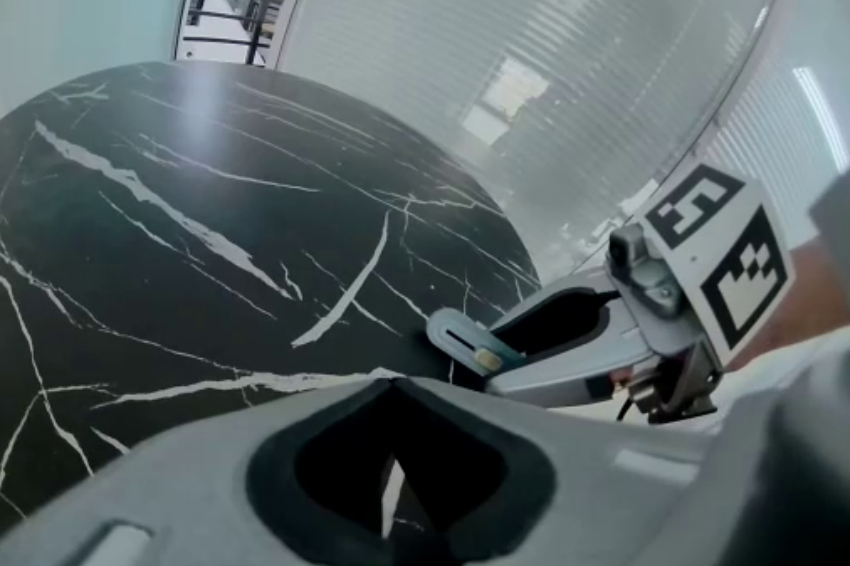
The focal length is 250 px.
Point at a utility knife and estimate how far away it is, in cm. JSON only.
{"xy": [466, 336], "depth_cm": 17.0}
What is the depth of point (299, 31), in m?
0.599
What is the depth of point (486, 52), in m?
0.467
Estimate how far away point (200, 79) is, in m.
0.321
